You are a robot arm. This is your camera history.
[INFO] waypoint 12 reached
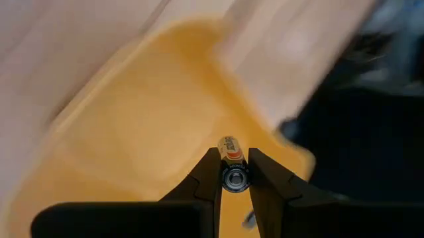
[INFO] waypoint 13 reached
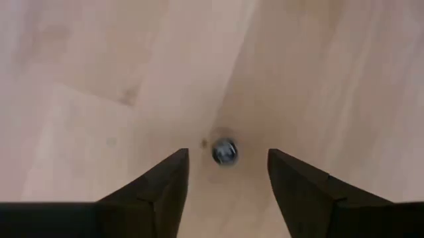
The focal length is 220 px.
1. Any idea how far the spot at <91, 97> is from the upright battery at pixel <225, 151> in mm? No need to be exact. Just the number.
81
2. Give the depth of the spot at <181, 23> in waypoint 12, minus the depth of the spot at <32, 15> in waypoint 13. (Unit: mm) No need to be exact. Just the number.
46
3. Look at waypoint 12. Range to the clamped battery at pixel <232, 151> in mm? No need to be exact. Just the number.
100
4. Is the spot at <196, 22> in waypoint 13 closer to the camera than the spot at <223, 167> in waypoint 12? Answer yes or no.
No
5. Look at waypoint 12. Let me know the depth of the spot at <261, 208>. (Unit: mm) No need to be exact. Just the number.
73
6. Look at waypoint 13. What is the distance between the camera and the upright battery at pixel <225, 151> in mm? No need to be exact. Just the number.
118
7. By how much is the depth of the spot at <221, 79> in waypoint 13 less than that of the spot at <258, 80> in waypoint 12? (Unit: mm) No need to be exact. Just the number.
110
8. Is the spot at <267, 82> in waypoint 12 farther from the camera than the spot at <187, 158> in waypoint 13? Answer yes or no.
Yes
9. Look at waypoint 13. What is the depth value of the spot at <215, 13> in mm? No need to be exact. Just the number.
117
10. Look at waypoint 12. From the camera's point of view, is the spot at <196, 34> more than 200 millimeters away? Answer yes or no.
No
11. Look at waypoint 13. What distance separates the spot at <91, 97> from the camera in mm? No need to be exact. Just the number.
120
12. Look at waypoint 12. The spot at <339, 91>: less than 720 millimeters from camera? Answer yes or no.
Yes
